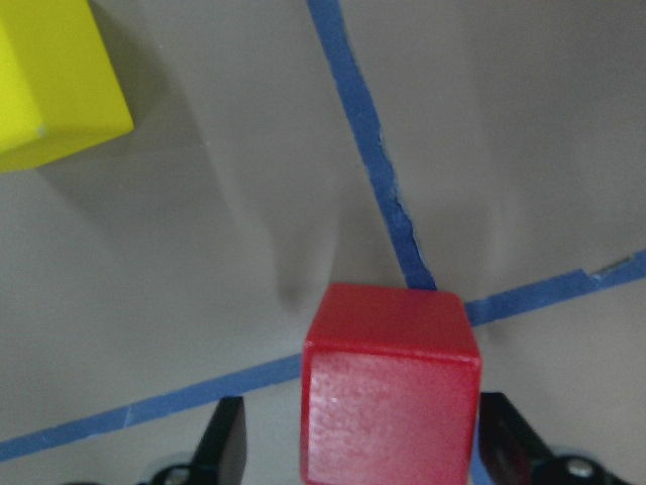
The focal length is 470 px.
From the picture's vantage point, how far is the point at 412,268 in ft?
0.56

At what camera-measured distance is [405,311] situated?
0.497ft

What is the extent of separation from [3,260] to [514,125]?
205mm

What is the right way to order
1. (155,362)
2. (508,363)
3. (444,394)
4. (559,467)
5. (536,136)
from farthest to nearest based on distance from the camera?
1. (155,362)
2. (508,363)
3. (536,136)
4. (444,394)
5. (559,467)

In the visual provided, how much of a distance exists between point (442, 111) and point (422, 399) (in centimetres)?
9.1

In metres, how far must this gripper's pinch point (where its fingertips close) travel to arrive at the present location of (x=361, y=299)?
0.04

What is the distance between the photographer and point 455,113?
155mm

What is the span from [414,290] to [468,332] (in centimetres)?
3.4

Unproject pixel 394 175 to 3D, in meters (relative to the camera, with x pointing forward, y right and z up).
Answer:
(0.163, 0.024, 0.023)

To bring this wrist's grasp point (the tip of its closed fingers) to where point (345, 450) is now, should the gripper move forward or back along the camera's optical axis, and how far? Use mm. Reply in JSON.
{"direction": "back", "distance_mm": 24}

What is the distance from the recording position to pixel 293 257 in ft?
0.58

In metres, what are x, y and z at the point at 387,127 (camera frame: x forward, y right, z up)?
(0.160, 0.021, 0.039)

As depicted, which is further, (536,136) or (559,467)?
(536,136)

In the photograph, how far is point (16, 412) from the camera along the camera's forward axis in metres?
0.21

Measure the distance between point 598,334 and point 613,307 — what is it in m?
0.01

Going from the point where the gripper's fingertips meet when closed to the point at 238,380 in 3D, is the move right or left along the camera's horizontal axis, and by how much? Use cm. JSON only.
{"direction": "left", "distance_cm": 4.7}

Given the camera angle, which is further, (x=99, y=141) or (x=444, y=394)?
(x=99, y=141)

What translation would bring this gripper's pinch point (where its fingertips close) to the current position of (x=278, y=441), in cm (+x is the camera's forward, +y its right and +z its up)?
(3.7, -3.2, -2.6)

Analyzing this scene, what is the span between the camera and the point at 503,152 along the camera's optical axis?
0.513 ft

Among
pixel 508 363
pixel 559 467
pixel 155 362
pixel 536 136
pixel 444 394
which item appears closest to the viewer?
pixel 559 467

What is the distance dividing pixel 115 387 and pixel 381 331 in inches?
5.12

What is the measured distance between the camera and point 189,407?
200 mm

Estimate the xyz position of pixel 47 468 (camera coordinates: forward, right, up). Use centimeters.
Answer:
(22.0, -13.1, -10.7)

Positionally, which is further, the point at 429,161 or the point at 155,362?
the point at 155,362

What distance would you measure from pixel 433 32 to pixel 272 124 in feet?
0.20

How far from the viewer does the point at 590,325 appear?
0.17m

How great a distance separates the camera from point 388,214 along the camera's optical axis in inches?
6.58
